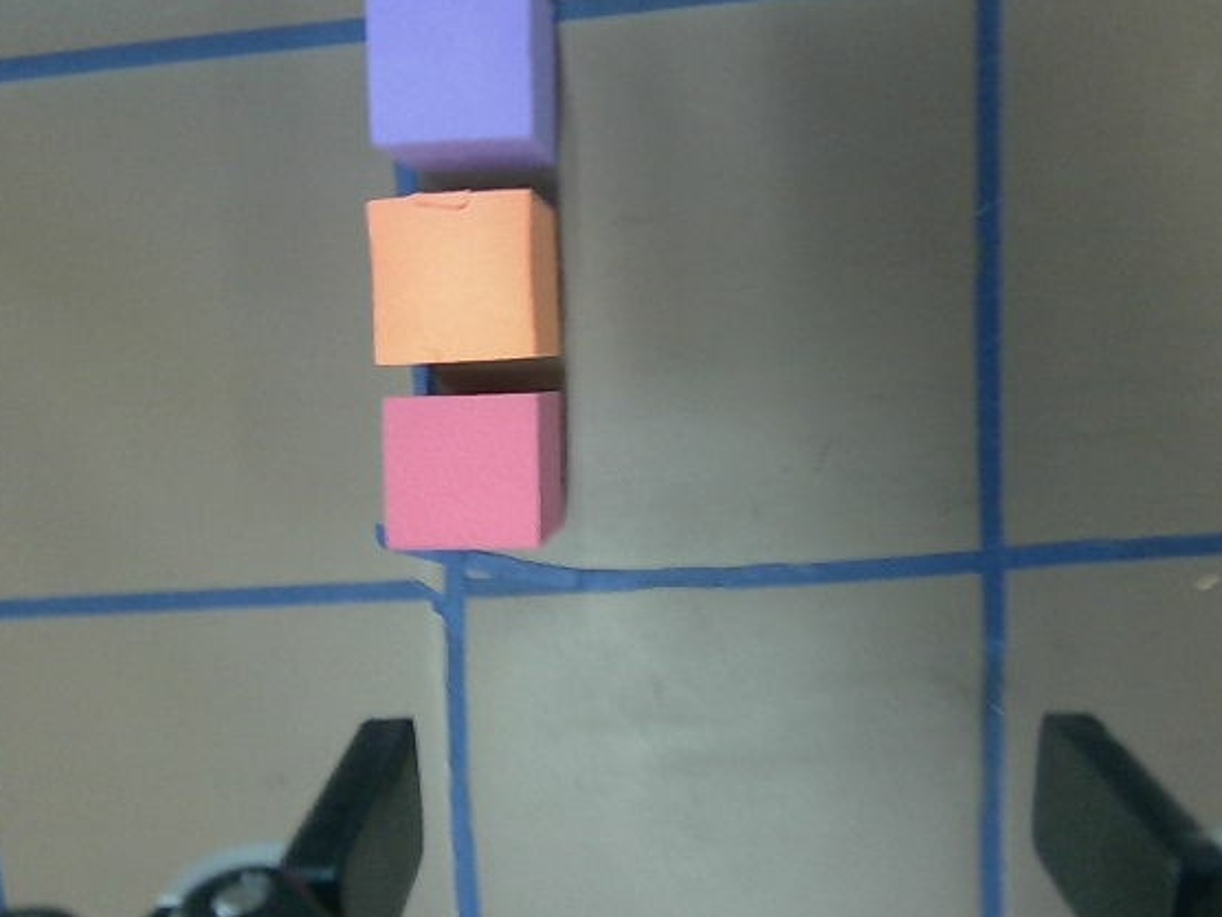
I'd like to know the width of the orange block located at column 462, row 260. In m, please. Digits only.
0.073

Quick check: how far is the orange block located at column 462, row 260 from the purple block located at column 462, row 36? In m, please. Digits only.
0.078

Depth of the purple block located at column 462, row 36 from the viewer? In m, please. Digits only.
0.364

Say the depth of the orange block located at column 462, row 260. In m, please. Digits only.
0.379

